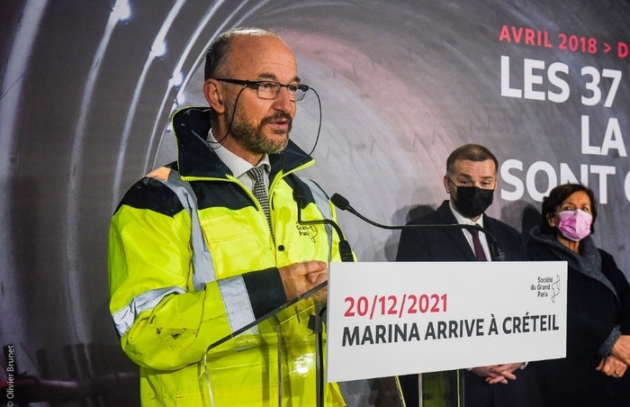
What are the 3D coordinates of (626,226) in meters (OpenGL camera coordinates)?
(1.56, -0.12, -3.37)

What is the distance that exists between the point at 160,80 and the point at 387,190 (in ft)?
3.40

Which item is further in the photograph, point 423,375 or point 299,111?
point 299,111

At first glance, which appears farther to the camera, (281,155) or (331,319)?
(281,155)

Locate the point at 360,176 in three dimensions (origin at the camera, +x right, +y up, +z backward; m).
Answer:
(0.19, 0.11, -2.80)

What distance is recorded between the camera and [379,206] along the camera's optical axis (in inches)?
112

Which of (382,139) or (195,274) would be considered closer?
(195,274)

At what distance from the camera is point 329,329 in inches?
43.1

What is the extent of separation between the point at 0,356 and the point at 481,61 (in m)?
2.33

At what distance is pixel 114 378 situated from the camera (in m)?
2.40

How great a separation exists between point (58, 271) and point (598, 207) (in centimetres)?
252

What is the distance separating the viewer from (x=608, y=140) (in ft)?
11.1

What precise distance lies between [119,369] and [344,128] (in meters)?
1.28

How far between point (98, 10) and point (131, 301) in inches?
52.7

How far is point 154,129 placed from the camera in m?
2.48

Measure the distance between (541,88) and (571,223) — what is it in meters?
0.66

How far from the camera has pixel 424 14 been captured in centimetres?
298

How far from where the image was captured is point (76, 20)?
7.70 feet

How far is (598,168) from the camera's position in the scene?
11.0 ft

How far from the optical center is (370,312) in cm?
116

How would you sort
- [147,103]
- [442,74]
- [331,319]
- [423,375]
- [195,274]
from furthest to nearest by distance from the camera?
[442,74]
[147,103]
[195,274]
[423,375]
[331,319]

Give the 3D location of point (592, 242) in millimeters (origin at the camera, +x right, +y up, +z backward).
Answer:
(1315, -185, -3182)

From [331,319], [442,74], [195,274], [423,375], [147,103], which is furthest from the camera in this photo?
[442,74]
